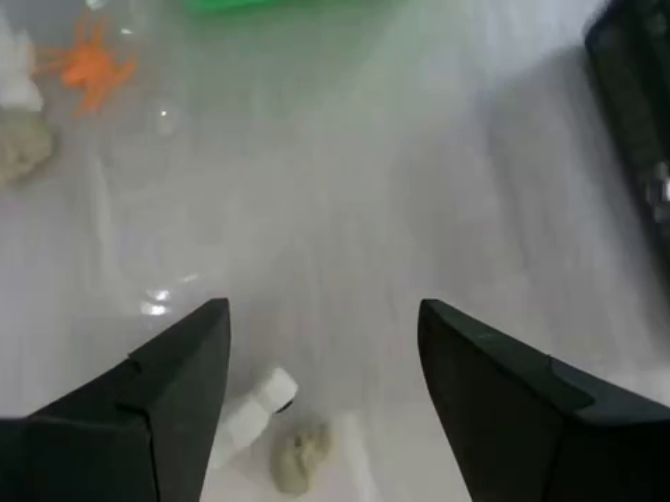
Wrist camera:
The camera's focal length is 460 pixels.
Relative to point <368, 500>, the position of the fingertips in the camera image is higher.
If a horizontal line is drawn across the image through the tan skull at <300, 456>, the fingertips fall above it.
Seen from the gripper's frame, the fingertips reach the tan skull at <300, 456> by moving 0.8 cm left, 5.8 cm down and 1.7 cm forward.
